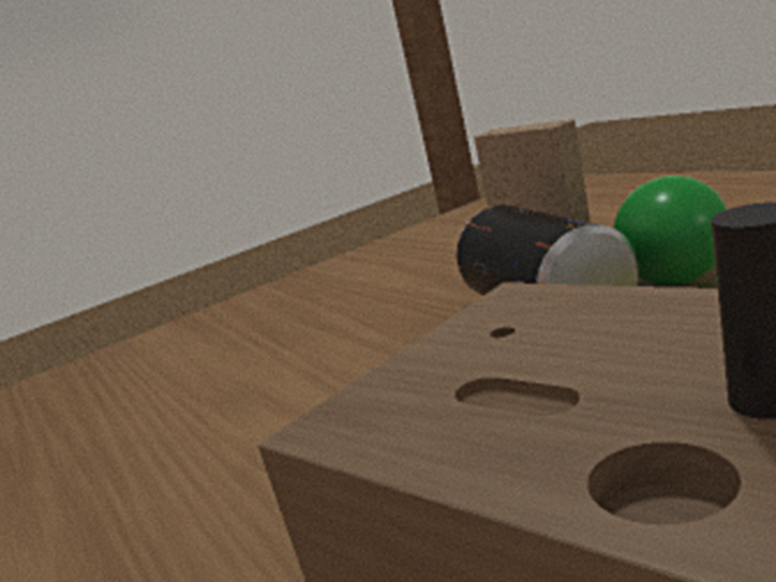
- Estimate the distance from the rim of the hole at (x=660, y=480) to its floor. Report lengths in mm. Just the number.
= 12
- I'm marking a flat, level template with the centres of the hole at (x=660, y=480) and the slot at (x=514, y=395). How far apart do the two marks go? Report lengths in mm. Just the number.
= 58
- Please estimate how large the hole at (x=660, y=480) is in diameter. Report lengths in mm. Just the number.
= 31
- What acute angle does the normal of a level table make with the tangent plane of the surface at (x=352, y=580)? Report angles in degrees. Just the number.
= 0
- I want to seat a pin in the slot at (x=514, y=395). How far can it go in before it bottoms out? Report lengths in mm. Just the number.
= 4
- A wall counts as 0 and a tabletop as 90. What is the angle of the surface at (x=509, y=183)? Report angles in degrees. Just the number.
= 0
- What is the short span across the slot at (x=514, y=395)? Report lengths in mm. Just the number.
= 17
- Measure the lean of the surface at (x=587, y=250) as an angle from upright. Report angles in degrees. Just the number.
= 1
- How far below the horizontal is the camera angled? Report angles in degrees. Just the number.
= 17
